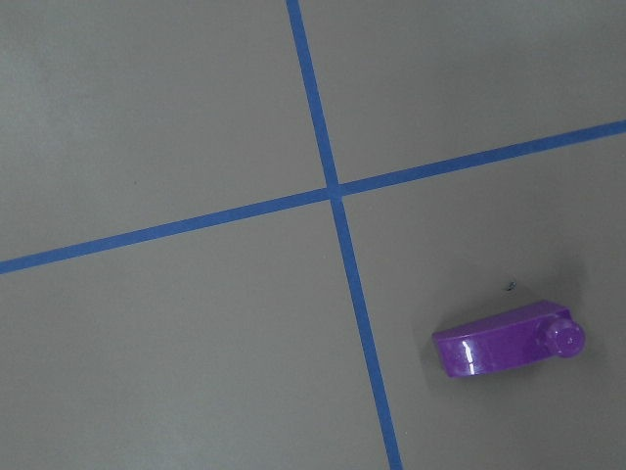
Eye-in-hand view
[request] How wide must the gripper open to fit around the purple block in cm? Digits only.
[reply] 4.4
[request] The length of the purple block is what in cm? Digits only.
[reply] 10.1
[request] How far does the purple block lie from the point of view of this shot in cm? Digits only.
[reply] 33.8
